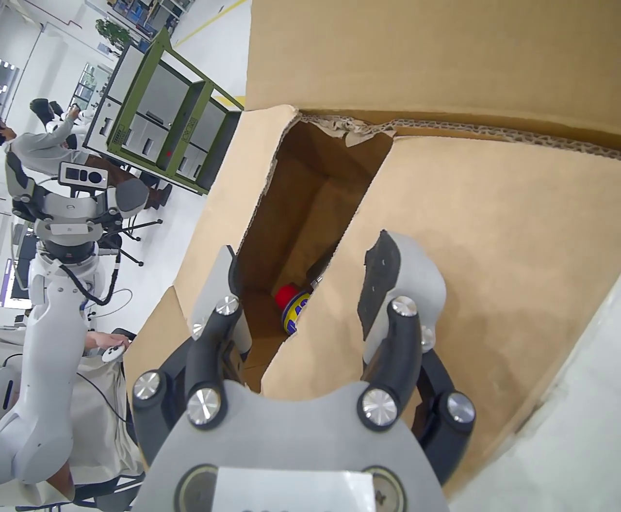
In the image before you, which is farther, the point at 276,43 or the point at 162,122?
the point at 162,122

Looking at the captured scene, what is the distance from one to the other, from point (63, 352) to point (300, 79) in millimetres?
543

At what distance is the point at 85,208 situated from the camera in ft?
0.984

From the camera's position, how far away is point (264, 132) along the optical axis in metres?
0.209

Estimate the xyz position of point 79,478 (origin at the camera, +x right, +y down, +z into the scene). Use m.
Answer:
(-0.601, 0.643, 0.558)

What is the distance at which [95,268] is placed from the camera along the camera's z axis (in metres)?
0.372

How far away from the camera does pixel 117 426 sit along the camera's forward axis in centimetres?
65.7

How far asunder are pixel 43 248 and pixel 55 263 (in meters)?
0.026

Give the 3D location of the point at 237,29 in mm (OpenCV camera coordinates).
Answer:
(-676, -2486, 2504)

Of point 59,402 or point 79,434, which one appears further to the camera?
point 79,434

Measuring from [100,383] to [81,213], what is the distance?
681 mm

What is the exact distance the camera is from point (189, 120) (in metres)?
1.339

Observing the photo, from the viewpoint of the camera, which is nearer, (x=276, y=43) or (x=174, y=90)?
(x=276, y=43)

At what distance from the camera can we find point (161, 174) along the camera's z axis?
1418 mm

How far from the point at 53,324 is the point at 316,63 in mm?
519

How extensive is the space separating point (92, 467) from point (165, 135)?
1.795 metres

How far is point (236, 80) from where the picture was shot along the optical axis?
6.751ft

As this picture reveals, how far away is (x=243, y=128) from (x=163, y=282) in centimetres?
235.3

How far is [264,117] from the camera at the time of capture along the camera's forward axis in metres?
0.213

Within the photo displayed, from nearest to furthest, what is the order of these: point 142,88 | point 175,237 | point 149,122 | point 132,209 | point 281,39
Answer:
1. point 281,39
2. point 132,209
3. point 142,88
4. point 149,122
5. point 175,237

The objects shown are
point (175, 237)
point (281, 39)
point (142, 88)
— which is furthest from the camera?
point (175, 237)

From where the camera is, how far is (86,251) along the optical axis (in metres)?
0.335

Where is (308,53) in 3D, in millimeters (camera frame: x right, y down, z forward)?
(8, -143, 164)
